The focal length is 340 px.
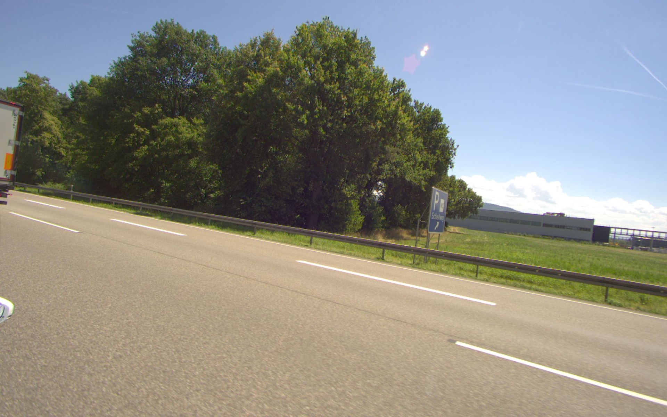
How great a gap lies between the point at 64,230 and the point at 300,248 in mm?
8653

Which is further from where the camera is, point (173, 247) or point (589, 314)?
point (173, 247)

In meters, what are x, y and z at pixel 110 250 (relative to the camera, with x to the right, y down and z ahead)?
(-5.67, 0.78, 8.66)

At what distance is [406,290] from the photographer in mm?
8385

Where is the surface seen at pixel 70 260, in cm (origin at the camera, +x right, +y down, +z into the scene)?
(-534, 83, 692)

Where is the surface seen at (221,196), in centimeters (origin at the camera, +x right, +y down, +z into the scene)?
(-991, -177, 2983)

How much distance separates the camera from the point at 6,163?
37.6ft

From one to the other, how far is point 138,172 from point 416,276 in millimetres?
35247

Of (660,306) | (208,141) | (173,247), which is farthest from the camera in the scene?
(208,141)

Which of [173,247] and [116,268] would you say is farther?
[173,247]

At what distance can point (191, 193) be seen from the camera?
110 ft

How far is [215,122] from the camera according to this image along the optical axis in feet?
96.2

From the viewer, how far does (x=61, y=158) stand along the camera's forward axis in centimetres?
5589

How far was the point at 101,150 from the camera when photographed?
40.3m

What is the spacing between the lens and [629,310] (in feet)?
32.9

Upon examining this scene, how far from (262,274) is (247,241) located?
8076mm

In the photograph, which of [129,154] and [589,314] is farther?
[129,154]

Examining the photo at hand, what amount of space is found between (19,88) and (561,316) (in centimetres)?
7646

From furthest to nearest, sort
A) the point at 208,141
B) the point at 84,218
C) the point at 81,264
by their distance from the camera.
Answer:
the point at 208,141 → the point at 84,218 → the point at 81,264

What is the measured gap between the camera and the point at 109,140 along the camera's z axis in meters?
34.9

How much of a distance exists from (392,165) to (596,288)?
26300 millimetres

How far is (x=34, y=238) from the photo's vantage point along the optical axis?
8916 mm

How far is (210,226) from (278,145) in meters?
11.0
